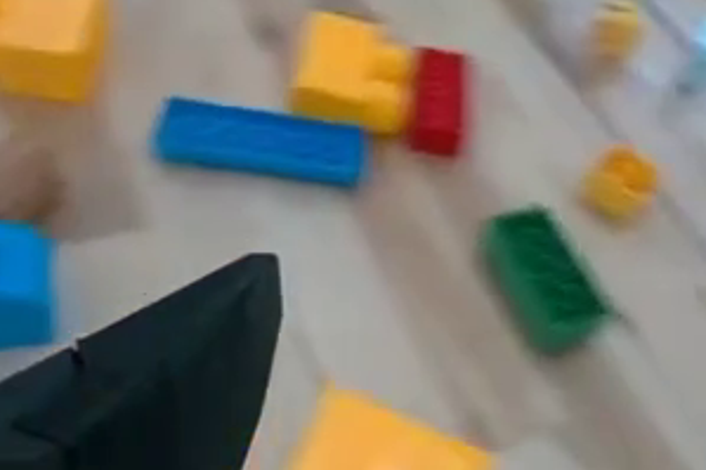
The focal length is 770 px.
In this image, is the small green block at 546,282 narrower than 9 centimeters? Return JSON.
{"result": true}

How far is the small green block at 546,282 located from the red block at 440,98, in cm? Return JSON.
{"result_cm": 12.1}

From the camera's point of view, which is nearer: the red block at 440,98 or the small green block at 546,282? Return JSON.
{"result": "small green block"}

